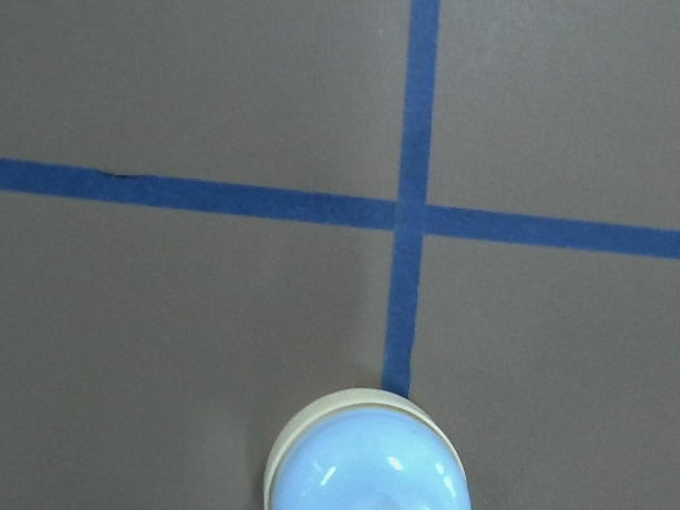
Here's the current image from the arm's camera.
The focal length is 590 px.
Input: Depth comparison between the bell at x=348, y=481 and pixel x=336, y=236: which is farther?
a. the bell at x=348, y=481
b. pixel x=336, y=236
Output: b
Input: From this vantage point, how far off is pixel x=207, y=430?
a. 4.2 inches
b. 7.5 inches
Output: b
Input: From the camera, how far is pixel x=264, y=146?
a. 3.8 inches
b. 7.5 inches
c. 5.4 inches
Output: b
